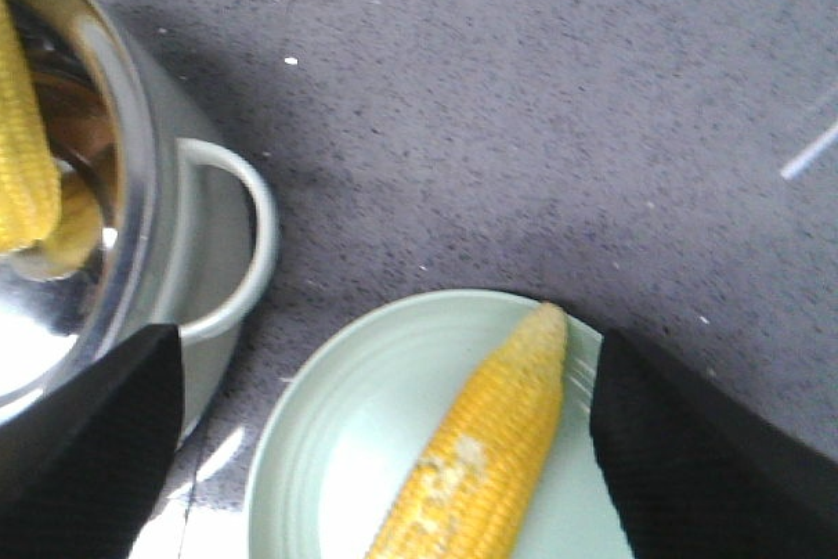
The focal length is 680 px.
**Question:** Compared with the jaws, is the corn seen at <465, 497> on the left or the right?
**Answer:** right

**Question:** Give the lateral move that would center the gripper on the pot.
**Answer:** left by 7.3 cm

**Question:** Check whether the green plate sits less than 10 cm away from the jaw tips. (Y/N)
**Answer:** N

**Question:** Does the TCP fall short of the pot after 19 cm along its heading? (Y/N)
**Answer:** N

